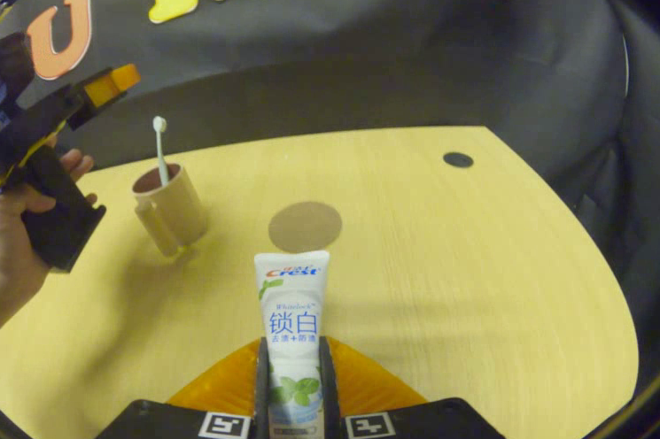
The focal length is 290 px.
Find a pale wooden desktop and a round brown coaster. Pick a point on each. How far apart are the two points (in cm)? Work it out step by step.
Pale wooden desktop: pixel (456, 289), depth ≈ 26.5 cm
Round brown coaster: pixel (304, 227), depth ≈ 37.6 cm
Offset in the image plane ≈ 17.3 cm
Depth offset = 37.6 − 26.5 = 11.1 cm
Straight-line distance = √(offset in the image plane² + depth offset²) = √(17.3² + 11.1²) = 20.6 cm
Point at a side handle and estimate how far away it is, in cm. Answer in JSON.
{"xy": [159, 229], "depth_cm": 34.2}
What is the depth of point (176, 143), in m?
0.618
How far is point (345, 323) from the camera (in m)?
0.265
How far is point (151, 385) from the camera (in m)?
0.234
